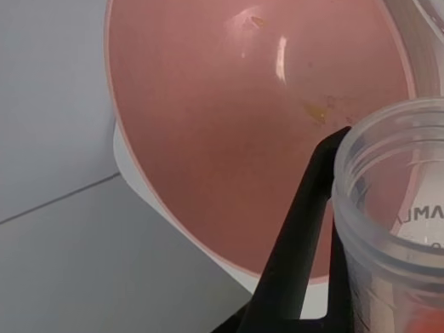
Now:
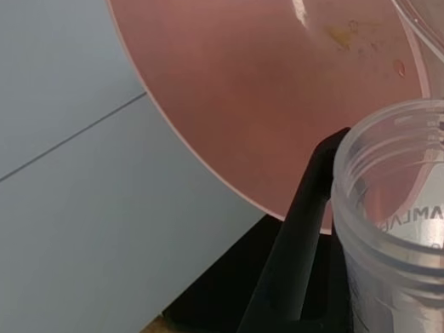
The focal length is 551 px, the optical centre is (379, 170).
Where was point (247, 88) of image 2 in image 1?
[224, 155]
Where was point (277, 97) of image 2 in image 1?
[253, 165]
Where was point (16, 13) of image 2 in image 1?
[0, 76]
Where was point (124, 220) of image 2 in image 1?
[55, 323]
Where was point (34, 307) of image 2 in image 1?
out of view
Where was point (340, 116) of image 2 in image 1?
hidden
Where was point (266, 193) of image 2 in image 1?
[238, 252]
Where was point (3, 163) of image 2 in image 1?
out of view
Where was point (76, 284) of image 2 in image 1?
out of view
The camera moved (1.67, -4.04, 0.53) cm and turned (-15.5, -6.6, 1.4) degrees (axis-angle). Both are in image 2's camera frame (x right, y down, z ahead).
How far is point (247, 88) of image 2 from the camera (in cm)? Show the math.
Match in image 1: (224, 155)
Lens distortion: small
Corrected for the turn = (224, 155) rotated by (15.5, 6.6, -1.4) degrees = (284, 6)
Shift in y = 6 - 88 = -82 px
Pixels from centre = 6 - 170 = -164 px
Depth = (focal length * move down - pixels from centre * move ahead) / shift = (551 * (-4.04) - (-164) * 0.53) / (-82) = (-2226.04 - (-86.92)) / (-82) = -2139.12 / (-82) = 26.1 cm
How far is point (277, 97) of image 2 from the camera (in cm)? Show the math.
Match in image 1: (253, 165)
Lens distortion: small
Corrected for the turn = (253, 165) rotated by (15.5, 6.6, -1.4) degrees = (313, 16)
Shift in y = 16 - 97 = -81 px
Pixels from centre = 16 - 170 = -154 px
Depth = (focal length * move down - pixels from centre * move ahead) / shift = (551 * (-4.04) - (-154) * 0.53) / (-81) = (-2226.04 - (-81.62)) / (-81) = -2144.42 / (-81) = 26.5 cm
